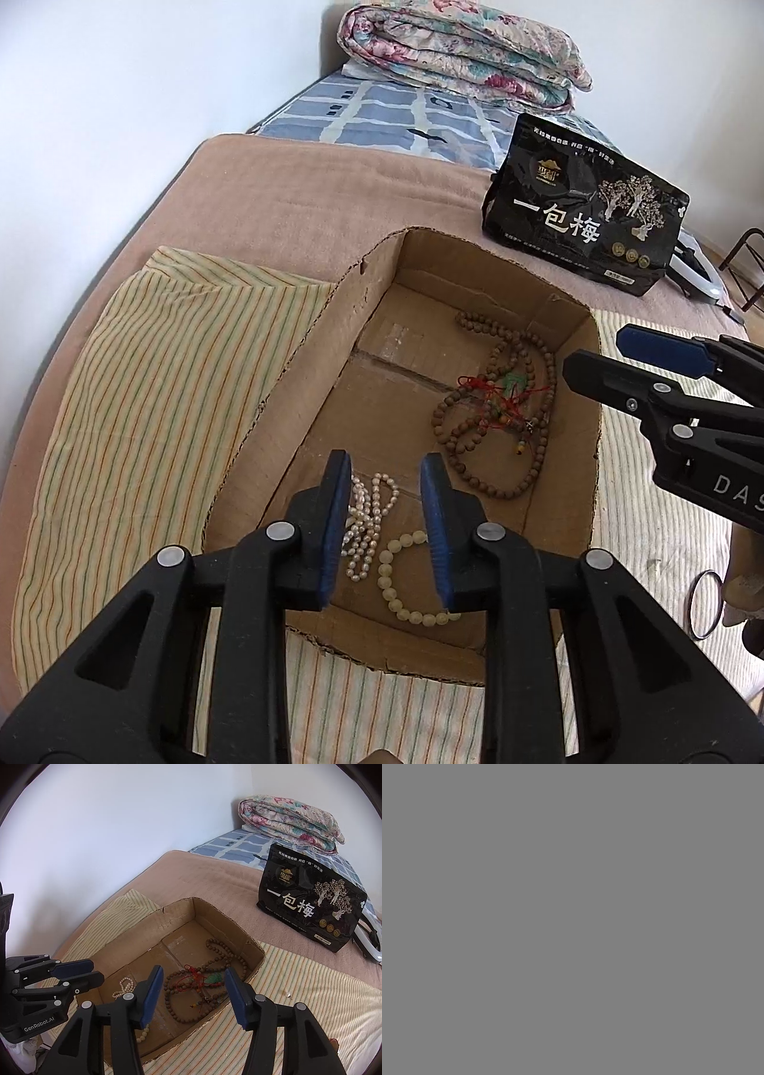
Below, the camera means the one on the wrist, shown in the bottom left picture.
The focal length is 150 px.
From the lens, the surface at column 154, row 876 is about 44.5 centimetres away.
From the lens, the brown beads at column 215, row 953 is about 24.4 centimetres away.
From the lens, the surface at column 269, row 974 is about 21.6 centimetres away.
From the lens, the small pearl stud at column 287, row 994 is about 18.5 centimetres away.
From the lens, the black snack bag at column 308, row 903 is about 22.2 centimetres away.
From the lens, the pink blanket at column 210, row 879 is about 40.4 centimetres away.
